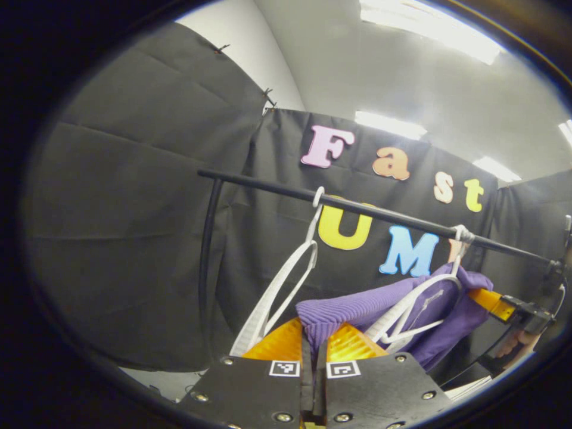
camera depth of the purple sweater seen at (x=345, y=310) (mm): 112
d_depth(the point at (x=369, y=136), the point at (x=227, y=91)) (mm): 227
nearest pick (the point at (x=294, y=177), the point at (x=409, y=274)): point at (x=409, y=274)
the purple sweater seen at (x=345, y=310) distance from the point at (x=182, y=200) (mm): 902
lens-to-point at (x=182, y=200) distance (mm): 820
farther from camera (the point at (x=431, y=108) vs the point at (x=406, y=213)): point at (x=431, y=108)
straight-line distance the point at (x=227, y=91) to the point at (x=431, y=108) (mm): 2593
